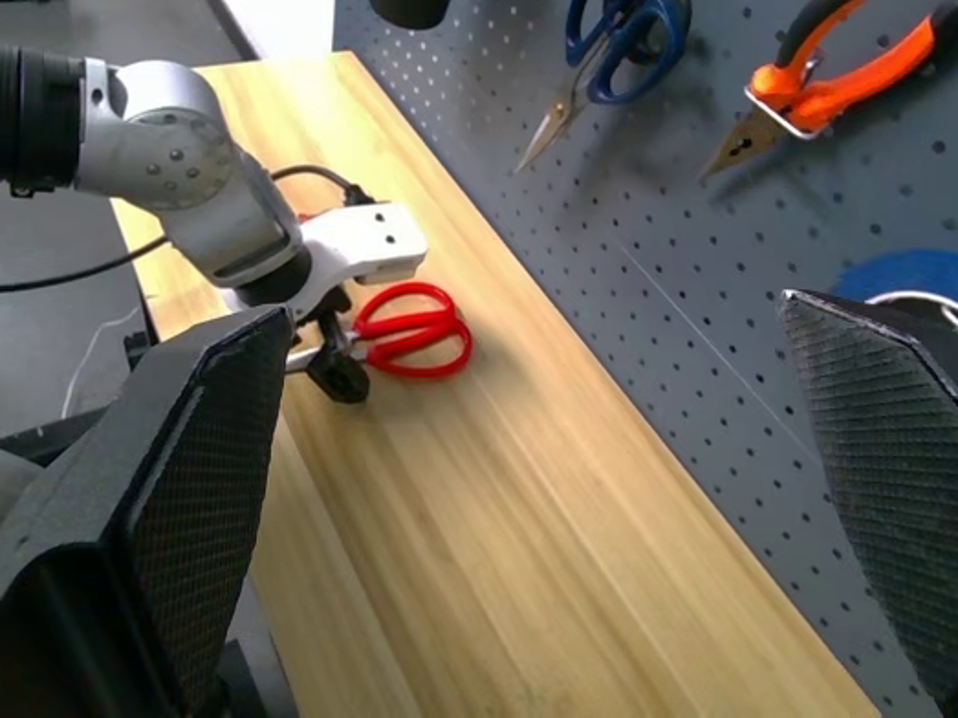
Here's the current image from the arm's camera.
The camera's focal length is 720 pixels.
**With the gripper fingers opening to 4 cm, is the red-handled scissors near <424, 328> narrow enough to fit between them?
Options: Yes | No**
No

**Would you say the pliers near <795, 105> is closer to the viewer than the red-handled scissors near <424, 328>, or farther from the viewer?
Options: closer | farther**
closer

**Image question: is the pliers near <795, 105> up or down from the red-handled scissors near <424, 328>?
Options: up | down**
up

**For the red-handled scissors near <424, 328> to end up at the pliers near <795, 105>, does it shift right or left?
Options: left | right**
right

